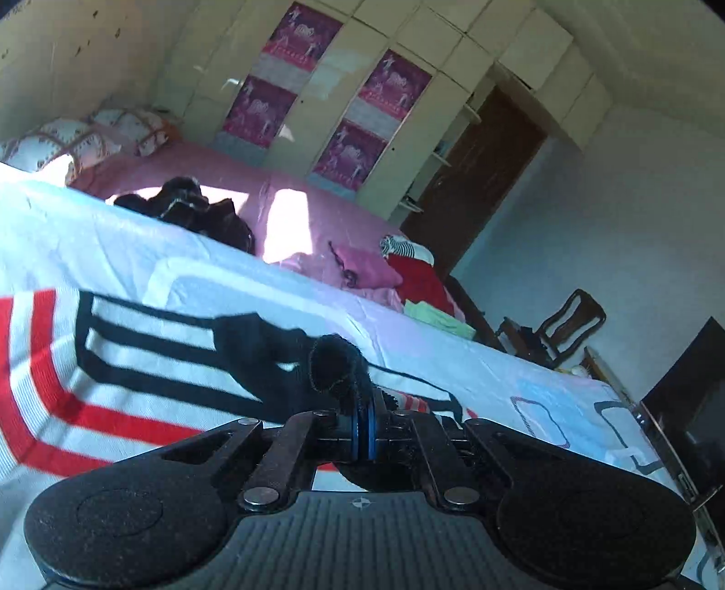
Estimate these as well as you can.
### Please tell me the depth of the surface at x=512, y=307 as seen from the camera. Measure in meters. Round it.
Depth: 3.0m.

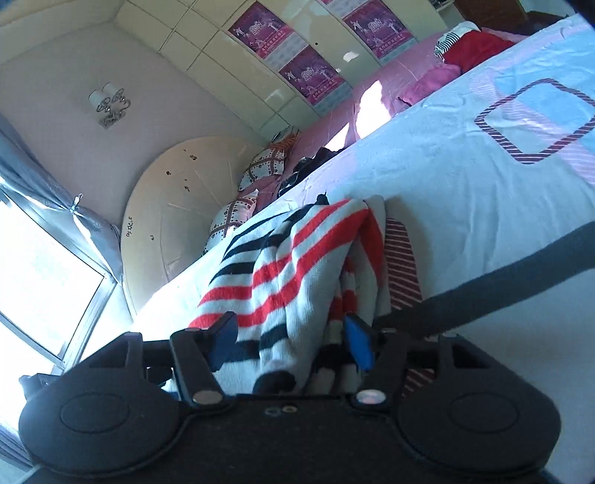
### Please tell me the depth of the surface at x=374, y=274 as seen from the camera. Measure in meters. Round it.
Depth: 0.2m.

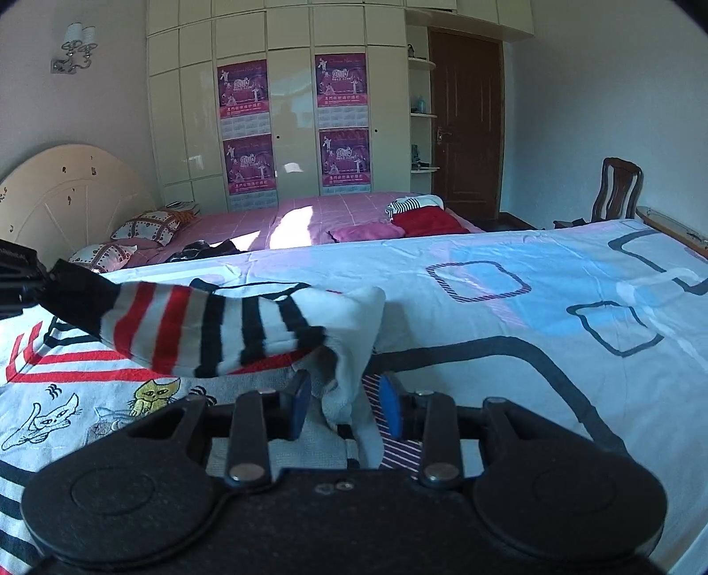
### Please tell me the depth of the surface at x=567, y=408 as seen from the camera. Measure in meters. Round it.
Depth: 0.2m.

